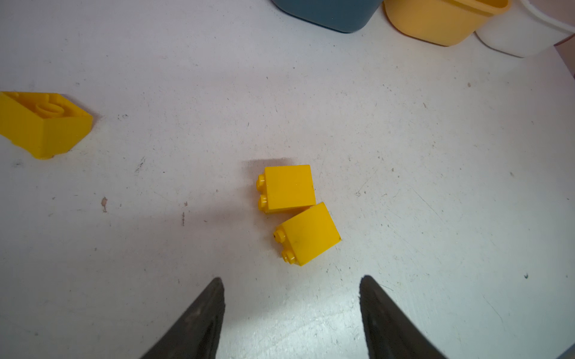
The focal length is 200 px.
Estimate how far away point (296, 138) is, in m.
0.21
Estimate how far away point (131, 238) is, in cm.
14.9
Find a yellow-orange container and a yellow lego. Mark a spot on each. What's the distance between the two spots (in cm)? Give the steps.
Yellow-orange container: pixel (440, 21), depth ≈ 27.0 cm
Yellow lego: pixel (306, 234), depth ≈ 15.2 cm
Offset in the image plane ≈ 30.4 cm
Depth offset = 27.0 - 15.2 = 11.8 cm
Distance = sqrt(offset in the image plane^2 + depth offset^2) = sqrt(30.4^2 + 11.8^2) = 32.6 cm
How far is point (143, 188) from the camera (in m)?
0.16
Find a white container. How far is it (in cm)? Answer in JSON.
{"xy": [520, 29], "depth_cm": 30.9}
